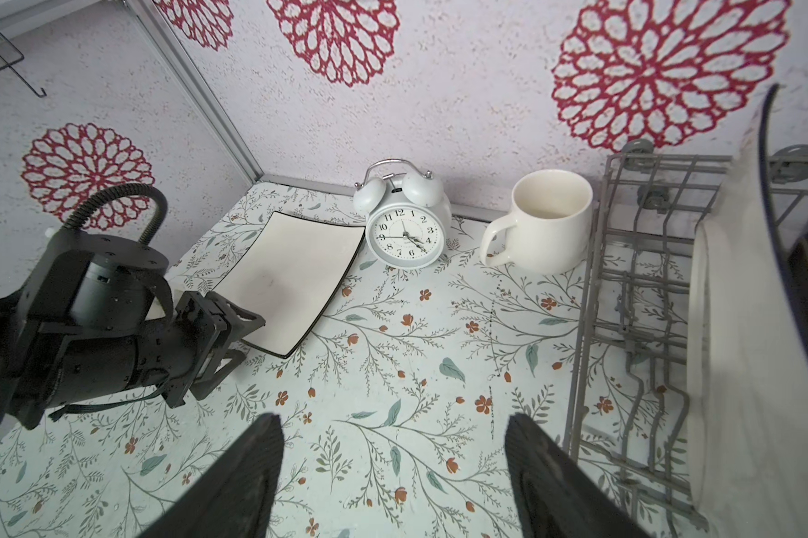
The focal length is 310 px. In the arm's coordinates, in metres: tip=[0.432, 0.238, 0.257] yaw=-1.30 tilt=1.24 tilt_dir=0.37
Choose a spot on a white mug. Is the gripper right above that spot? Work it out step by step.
White mug: pixel (546, 222)
Spot straight below the gripper: (474, 524)
Offset right in the image ~ 0.120 m
Offset up in the image ~ 0.217 m
Image right, in the arm's axes = (cos(yaw), sin(yaw)) = (cos(-1.30), sin(-1.30)) = (0.267, -0.964)
Image up, in the arm's axes = (-sin(yaw), cos(yaw)) = (0.964, 0.267)
Move = offset right * image right + offset up * image up = 0.120 * (0.267, -0.964) + 0.217 * (0.964, 0.267) = (0.241, -0.058) m
Target = tip + move = (0.432, 0.238) + (0.241, -0.058) = (0.673, 0.180) m
Distance to move = sqrt(0.241**2 + (-0.058)**2) = 0.248 m
Lined up (within 0.02 m)? 0.248 >= 0.02, so no
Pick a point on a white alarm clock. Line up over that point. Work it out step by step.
White alarm clock: pixel (402, 205)
Spot straight below the gripper: (474, 524)
Offset right in the image ~ -0.024 m
Offset up in the image ~ 0.257 m
Image right, in the arm's axes = (cos(yaw), sin(yaw)) = (cos(-1.30), sin(-1.30)) = (0.267, -0.964)
Image up, in the arm's axes = (-sin(yaw), cos(yaw)) = (0.964, 0.267)
Move = offset right * image right + offset up * image up = -0.024 * (0.267, -0.964) + 0.257 * (0.964, 0.267) = (0.241, 0.092) m
Target = tip + move = (0.432, 0.238) + (0.241, 0.092) = (0.673, 0.330) m
Distance to move = sqrt(0.241**2 + 0.092**2) = 0.258 m
Already lined up (within 0.02 m)? 0.258 >= 0.02, so no
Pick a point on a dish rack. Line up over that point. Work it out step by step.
Dish rack: pixel (659, 191)
Spot straight below the gripper: (474, 524)
Offset right in the image ~ 0.264 m
Offset up in the image ~ 0.271 m
Image right, in the arm's axes = (cos(yaw), sin(yaw)) = (cos(-1.30), sin(-1.30)) = (0.267, -0.964)
Image up, in the arm's axes = (-sin(yaw), cos(yaw)) = (0.964, 0.267)
Move = offset right * image right + offset up * image up = 0.264 * (0.267, -0.964) + 0.271 * (0.964, 0.267) = (0.332, -0.182) m
Target = tip + move = (0.432, 0.238) + (0.332, -0.182) = (0.764, 0.056) m
Distance to move = sqrt(0.332**2 + (-0.182)**2) = 0.379 m
Already lined up (within 0.02 m)? 0.379 >= 0.02, so no
